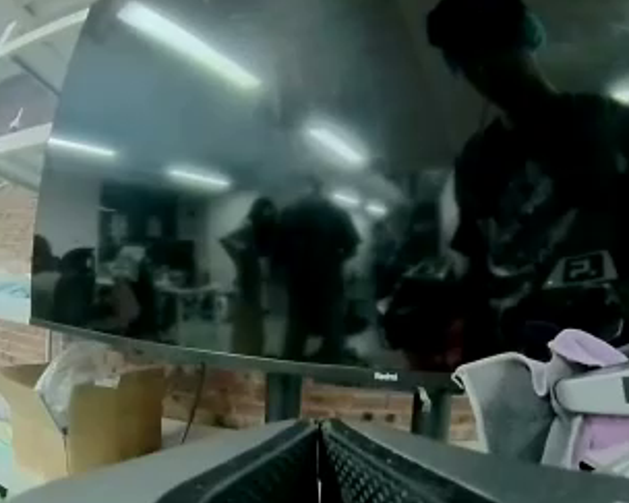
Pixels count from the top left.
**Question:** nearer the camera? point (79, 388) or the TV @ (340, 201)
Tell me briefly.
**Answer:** The TV @ (340, 201), by the look of it.

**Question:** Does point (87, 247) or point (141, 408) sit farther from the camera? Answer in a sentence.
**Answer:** Point (141, 408) is deeper.

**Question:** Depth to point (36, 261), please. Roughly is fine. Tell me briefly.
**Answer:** About 471 mm from the camera.

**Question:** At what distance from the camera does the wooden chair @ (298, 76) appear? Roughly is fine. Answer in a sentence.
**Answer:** This image doesn't seem to have a wooden chair in it.

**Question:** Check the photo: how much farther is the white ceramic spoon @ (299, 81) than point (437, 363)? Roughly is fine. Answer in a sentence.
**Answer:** This image doesn't seem to have a white ceramic spoon in it.

